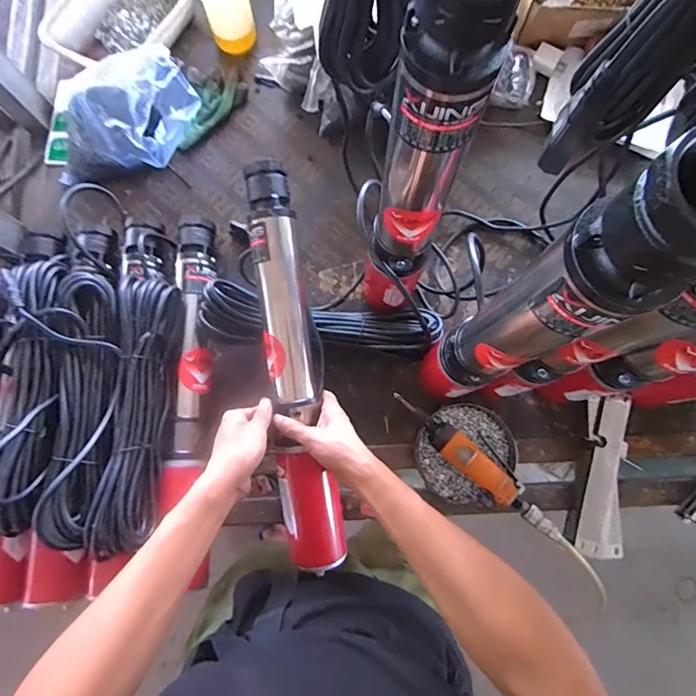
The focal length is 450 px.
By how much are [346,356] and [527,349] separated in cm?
36.2

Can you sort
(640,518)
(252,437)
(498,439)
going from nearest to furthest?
(252,437) → (498,439) → (640,518)

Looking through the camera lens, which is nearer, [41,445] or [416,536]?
[416,536]

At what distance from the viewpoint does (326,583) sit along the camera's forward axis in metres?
0.574

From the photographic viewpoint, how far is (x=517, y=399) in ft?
2.243

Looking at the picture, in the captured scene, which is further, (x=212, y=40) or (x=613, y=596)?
(x=613, y=596)

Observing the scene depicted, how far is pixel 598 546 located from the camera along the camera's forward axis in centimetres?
62.0

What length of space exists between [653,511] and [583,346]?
1445 millimetres

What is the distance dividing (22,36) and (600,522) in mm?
1291

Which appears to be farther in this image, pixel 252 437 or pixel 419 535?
pixel 252 437

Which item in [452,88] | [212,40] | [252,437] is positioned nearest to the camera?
[452,88]

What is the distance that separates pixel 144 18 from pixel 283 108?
1.027 feet

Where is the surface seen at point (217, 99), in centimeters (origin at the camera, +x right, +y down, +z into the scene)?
(-22.8, -43.4, 77.7)

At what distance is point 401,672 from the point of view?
398mm

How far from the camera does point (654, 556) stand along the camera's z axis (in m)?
1.476

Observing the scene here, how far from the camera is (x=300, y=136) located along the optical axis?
30.72 inches

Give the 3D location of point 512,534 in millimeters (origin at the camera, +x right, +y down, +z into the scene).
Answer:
(585, 663, 1583)

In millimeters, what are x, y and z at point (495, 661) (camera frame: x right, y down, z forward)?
(123, 262, 373)

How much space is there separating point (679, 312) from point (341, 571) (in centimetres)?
52.0

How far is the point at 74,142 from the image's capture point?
2.362 feet

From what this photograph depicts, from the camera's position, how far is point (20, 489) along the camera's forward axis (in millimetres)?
535

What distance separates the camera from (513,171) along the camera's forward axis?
0.760 meters

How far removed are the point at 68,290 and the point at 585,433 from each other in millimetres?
748
